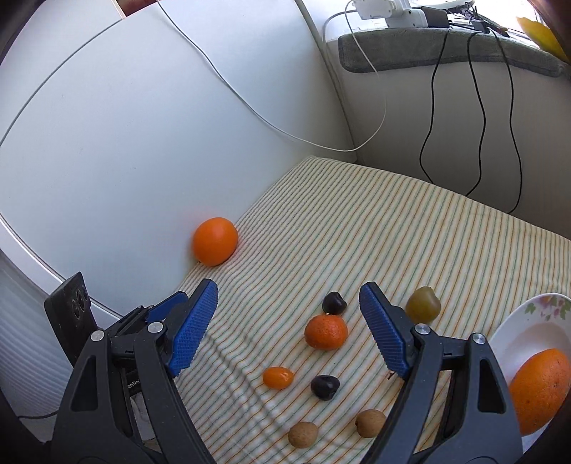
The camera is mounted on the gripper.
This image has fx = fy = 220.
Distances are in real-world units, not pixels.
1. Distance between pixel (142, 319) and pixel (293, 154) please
36.0 cm
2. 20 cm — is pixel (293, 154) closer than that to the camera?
nope
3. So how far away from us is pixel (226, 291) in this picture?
27.0 cm
